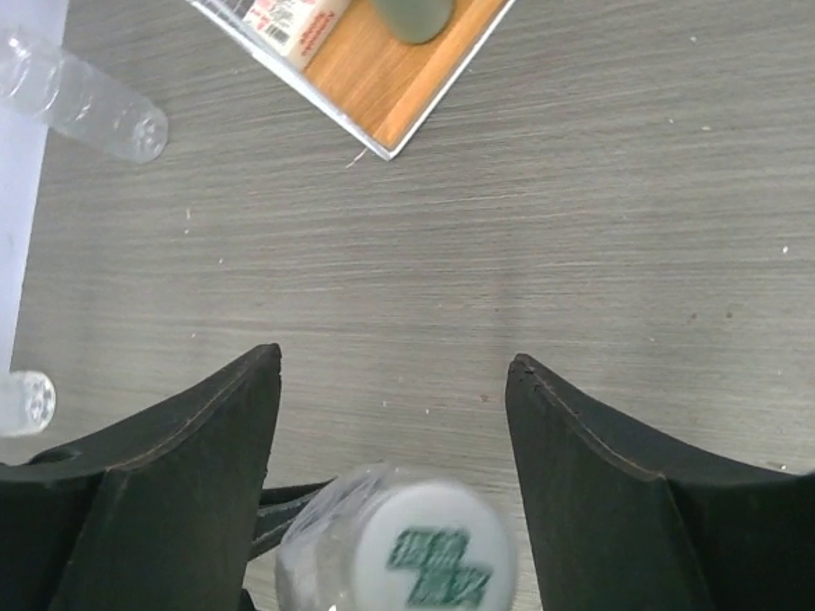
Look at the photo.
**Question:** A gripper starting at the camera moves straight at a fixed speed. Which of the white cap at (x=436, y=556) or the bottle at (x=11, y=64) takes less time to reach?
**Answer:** the white cap

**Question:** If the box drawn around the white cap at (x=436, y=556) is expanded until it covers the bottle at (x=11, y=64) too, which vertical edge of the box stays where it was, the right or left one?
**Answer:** right

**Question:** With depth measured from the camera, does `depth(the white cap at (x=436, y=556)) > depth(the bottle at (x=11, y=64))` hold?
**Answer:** no

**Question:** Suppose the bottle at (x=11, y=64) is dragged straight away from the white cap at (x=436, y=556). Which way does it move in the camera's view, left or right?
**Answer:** left

